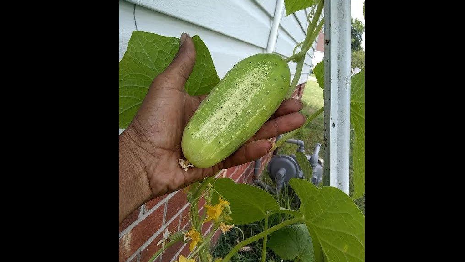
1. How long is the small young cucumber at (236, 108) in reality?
13.0 cm.
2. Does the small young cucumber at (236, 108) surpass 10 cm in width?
No.
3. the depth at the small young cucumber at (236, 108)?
38.2 cm.
